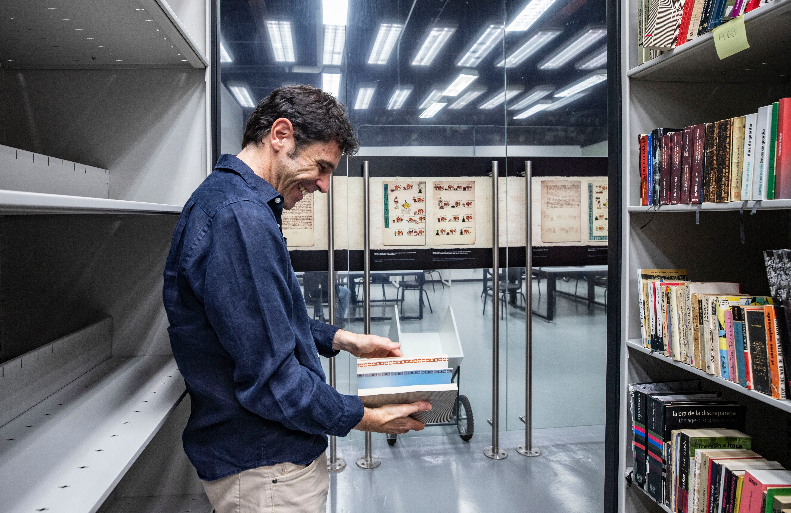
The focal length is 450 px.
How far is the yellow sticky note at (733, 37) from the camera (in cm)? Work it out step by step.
Edges: (714, 44), (745, 30)
True size ≈ 9.6 cm
Apparent size = √((745 − 714)² + (44 − 30)²) = 34 px
Distance from the camera = focal length × true size ÷ apparent size = 450 × 9.6 ÷ 34 = 127.1 cm
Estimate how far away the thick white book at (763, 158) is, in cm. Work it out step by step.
Edges: (764, 106), (758, 200)
True size ≈ 26.3 cm
Apparent size = √((764 − 758)² + (200 − 106)²) = 94 px
Distance from the camera = focal length × true size ÷ apparent size = 450 × 26.3 ÷ 94 = 125.9 cm
